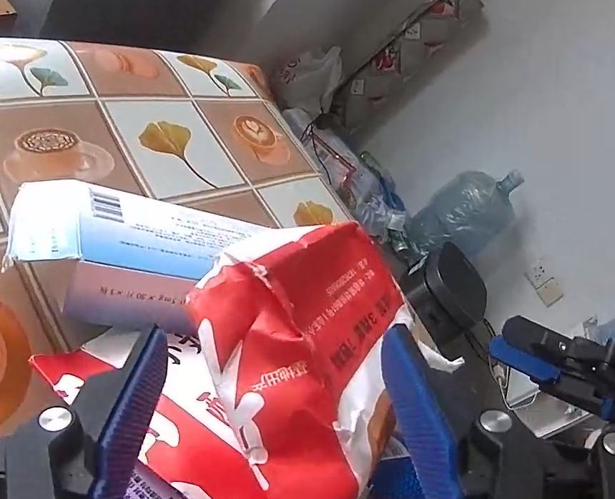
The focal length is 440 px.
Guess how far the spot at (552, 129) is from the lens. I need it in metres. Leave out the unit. 1.35
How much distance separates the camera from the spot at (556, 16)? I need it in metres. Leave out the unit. 1.21
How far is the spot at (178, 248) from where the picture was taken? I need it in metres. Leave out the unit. 0.20
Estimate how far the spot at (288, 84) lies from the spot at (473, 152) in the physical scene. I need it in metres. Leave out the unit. 0.72
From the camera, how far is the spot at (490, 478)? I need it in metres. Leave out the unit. 0.07
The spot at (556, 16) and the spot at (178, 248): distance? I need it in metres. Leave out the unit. 1.61
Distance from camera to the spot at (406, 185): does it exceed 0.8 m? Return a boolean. True
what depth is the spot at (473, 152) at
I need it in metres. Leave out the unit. 1.53
